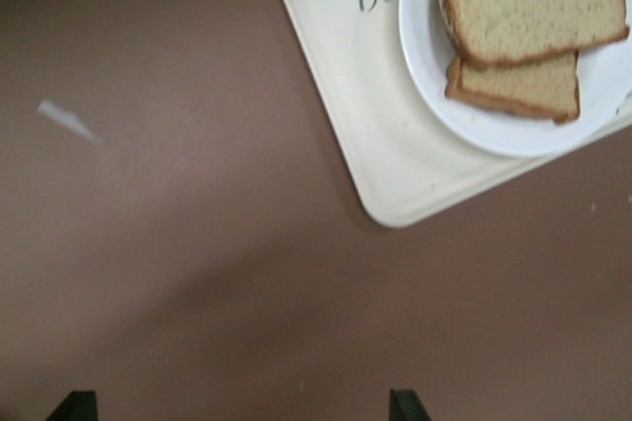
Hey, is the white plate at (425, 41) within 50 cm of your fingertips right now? Yes.
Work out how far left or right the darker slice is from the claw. Right by 21 cm.
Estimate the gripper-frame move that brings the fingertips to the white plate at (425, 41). Right by 14 cm; up by 19 cm; forward by 27 cm.
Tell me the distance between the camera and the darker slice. 41 cm.
